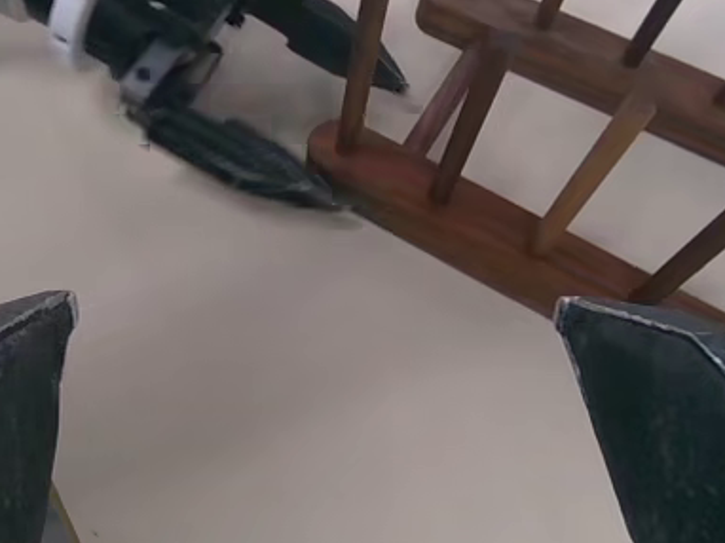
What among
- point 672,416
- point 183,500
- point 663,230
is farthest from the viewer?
point 663,230

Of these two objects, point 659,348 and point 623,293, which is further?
point 623,293

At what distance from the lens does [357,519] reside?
230mm

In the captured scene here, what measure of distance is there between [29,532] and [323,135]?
21.0 centimetres

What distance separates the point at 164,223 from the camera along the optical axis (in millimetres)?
265

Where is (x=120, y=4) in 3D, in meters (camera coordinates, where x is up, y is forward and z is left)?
(0.089, 0.239, 0.081)

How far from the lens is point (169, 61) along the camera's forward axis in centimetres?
24.1

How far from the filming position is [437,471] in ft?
0.789

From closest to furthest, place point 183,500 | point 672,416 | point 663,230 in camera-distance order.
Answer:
point 672,416, point 183,500, point 663,230

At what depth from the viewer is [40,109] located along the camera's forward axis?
0.913 feet

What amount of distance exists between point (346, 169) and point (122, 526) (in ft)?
0.450

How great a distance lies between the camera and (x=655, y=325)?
0.285 ft

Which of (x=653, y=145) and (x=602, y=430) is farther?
(x=653, y=145)

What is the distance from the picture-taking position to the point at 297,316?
0.845ft

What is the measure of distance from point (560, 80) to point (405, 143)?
75 millimetres

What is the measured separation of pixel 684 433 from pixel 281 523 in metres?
0.165

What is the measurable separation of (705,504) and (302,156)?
226 millimetres

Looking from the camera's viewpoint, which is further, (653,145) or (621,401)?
(653,145)

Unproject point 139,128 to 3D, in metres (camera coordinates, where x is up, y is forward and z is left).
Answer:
(0.056, 0.282, 0.087)

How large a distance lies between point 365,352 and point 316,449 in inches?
1.47

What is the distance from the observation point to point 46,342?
8.7cm

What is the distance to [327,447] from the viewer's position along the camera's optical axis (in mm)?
238

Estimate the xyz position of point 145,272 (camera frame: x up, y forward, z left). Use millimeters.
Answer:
(0, 255, 76)
